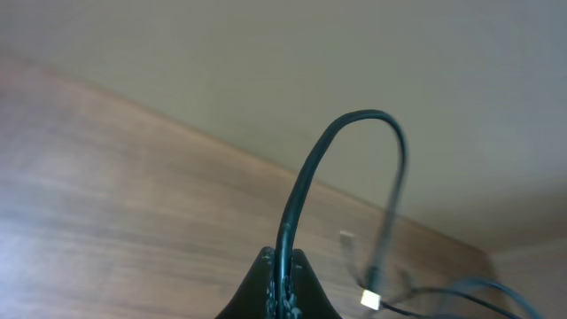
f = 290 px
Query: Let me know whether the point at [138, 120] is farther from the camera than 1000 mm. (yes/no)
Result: No
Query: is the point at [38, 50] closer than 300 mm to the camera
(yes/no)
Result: No
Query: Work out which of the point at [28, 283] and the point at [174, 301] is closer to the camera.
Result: The point at [28, 283] is in front.
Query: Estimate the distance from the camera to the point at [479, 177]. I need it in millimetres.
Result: It's roughly 658 mm from the lens.
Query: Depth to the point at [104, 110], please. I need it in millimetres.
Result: The camera is 510 mm from the point at [104, 110].
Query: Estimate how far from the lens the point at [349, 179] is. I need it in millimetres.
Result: Maybe 702 mm.
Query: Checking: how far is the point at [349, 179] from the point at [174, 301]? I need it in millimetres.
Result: approx 456 mm
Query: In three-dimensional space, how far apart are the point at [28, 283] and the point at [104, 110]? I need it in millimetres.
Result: I'd say 291 mm.
